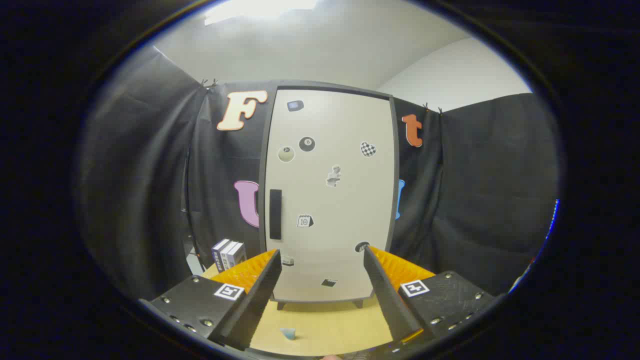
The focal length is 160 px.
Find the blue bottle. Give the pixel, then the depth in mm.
not in frame

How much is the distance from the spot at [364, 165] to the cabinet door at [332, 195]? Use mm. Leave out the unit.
119

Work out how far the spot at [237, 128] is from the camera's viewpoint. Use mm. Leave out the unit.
805

